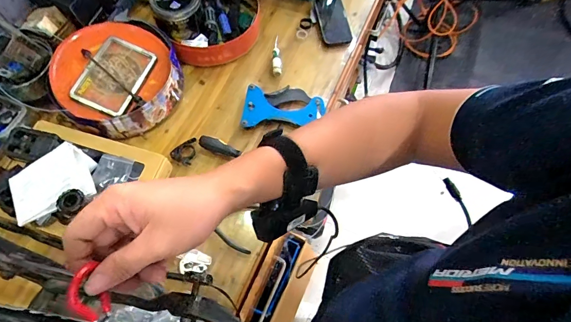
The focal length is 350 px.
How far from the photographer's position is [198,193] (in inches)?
10.70

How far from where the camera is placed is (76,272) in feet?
0.80

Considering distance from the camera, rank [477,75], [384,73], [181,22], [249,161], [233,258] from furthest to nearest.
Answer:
1. [477,75]
2. [384,73]
3. [181,22]
4. [233,258]
5. [249,161]

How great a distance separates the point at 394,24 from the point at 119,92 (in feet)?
5.75

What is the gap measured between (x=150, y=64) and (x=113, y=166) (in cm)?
26.8

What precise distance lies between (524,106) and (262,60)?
74.7cm

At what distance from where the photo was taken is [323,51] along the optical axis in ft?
3.23

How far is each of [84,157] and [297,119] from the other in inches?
18.43

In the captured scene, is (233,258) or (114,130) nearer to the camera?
(233,258)

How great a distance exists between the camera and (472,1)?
233.2 centimetres

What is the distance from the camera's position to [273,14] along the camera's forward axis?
3.261ft

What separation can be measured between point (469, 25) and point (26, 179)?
2518 millimetres

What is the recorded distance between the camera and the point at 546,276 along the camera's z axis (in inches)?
8.18

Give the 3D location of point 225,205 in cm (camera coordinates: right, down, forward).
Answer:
(-4.8, 3.5, 27.5)

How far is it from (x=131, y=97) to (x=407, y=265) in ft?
2.20

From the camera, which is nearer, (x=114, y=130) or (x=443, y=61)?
(x=114, y=130)

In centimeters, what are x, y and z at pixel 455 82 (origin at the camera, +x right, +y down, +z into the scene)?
(108.1, -49.9, 235.2)

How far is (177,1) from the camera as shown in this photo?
87.4 cm

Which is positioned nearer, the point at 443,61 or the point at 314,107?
the point at 314,107

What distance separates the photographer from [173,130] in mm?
820

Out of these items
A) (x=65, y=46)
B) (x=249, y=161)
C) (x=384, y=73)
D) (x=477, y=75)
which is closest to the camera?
(x=249, y=161)

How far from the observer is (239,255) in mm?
686

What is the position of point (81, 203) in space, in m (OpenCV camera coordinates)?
(-0.349, 0.073, 0.570)
